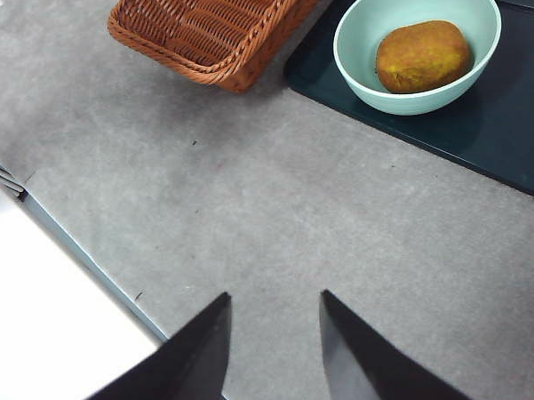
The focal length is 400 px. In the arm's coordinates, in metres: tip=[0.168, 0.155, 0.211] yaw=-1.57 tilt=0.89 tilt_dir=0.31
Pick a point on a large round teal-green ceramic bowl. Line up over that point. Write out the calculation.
Large round teal-green ceramic bowl: pixel (359, 52)
Where the gripper would land: (366, 365)
Offset right in the image ≈ 0.023 m
Offset up in the image ≈ 0.253 m
Image right, in the arm's axes = (cos(yaw), sin(yaw)) = (cos(-1.57), sin(-1.57)) = (0.001, -1.000)
Image up, in the arm's axes = (-sin(yaw), cos(yaw)) = (1.000, 0.001)
Move = offset right × image right + offset up × image up = 0.023 × (0.001, -1.000) + 0.253 × (1.000, 0.001) = (0.253, -0.023) m
Goal = tip + move = (0.168, 0.155) + (0.253, -0.023) = (0.421, 0.132) m
Distance to move = √(0.253² + (-0.023)²) = 0.254 m
Already lined up (within 0.02 m)? 0.254 ≥ 0.02, so no
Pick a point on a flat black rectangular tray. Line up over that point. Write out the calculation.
Flat black rectangular tray: pixel (506, 130)
Where the gripper would land: (366, 365)
Offset right in the image ≈ 0.124 m
Offset up in the image ≈ 0.168 m
Image right, in the arm's axes = (cos(yaw), sin(yaw)) = (cos(-1.57), sin(-1.57)) = (0.001, -1.000)
Image up, in the arm's axes = (-sin(yaw), cos(yaw)) = (1.000, 0.001)
Move = offset right × image right + offset up × image up = 0.124 × (0.001, -1.000) + 0.168 × (1.000, 0.001) = (0.168, -0.124) m
Goal = tip + move = (0.168, 0.155) + (0.168, -0.124) = (0.336, 0.031) m
Distance to move = √(0.168² + (-0.124)²) = 0.209 m
Already lined up (within 0.02 m)? 0.209 ≥ 0.02, so no
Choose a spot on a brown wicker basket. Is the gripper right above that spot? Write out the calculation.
Brown wicker basket: pixel (209, 32)
Where the gripper would land: (366, 365)
Offset right in the image ≈ -0.138 m
Offset up in the image ≈ 0.348 m
Image right, in the arm's axes = (cos(yaw), sin(yaw)) = (cos(-1.57), sin(-1.57)) = (0.001, -1.000)
Image up, in the arm's axes = (-sin(yaw), cos(yaw)) = (1.000, 0.001)
Move = offset right × image right + offset up × image up = -0.138 × (0.001, -1.000) + 0.348 × (1.000, 0.001) = (0.348, 0.138) m
Goal = tip + move = (0.168, 0.155) + (0.348, 0.138) = (0.516, 0.293) m
Distance to move = √(0.348² + 0.138²) = 0.374 m
Lined up (within 0.02 m)? 0.374 ≥ 0.02, so no
